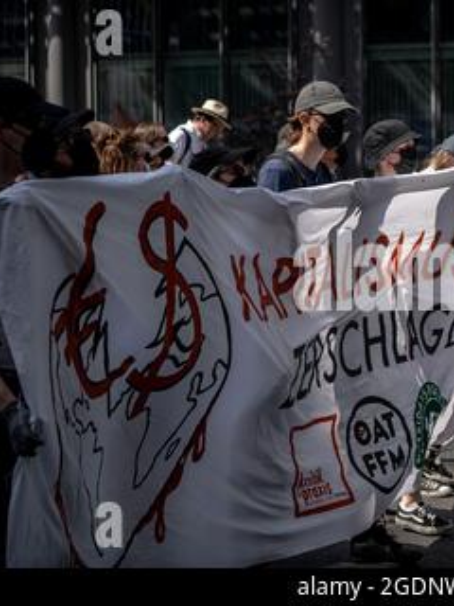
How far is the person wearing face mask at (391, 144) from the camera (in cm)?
805.5
